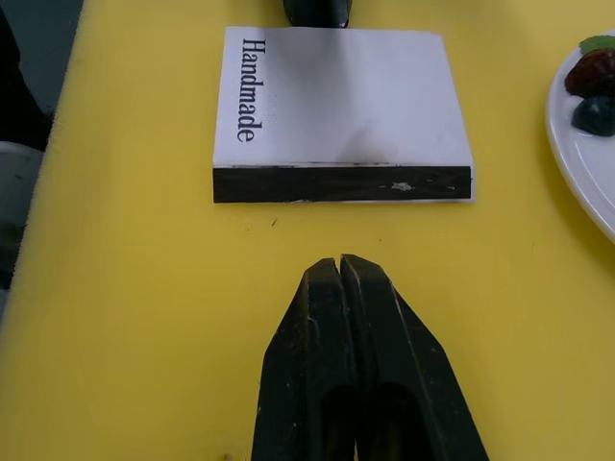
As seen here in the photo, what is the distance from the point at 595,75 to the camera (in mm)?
123

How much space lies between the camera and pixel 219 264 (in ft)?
0.352

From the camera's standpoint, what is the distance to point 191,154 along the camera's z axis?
122mm

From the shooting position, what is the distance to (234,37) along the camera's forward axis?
0.141 meters

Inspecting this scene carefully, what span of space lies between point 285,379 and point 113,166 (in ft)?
0.303

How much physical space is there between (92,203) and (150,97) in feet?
0.142

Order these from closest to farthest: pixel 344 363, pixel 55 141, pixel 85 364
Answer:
1. pixel 344 363
2. pixel 85 364
3. pixel 55 141

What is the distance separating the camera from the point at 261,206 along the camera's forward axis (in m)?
0.115

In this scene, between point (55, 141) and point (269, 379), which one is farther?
point (55, 141)

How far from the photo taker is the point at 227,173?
11.6 centimetres

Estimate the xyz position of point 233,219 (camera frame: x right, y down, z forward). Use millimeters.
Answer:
(-21, -2, 113)

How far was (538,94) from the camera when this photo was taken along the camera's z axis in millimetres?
145

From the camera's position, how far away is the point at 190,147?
0.403 feet

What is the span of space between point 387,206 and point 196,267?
0.197 ft

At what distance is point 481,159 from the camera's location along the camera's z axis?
5.06 inches

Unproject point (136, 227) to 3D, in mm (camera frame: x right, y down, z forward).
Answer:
(-49, 0, 111)

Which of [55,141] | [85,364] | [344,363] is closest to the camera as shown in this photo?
[344,363]

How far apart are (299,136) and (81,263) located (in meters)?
0.074

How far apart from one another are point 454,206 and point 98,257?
108 mm

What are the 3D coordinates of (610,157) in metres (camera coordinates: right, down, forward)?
(0.095, -0.021, 0.115)

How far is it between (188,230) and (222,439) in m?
0.056

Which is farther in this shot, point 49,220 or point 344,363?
point 49,220
